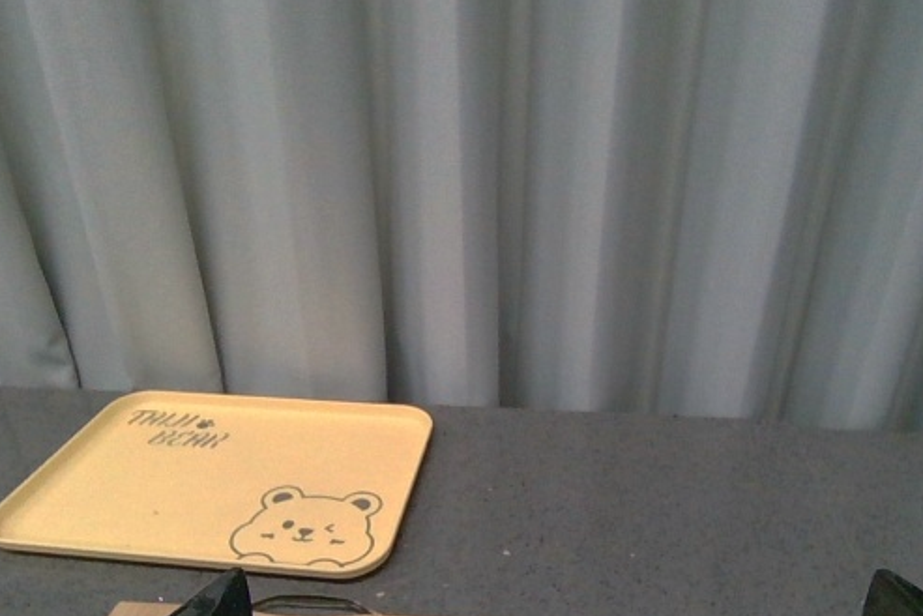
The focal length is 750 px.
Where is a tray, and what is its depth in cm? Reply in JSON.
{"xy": [264, 485], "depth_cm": 60.8}
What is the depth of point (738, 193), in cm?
62.0
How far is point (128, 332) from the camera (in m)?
0.694
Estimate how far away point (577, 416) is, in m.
0.715
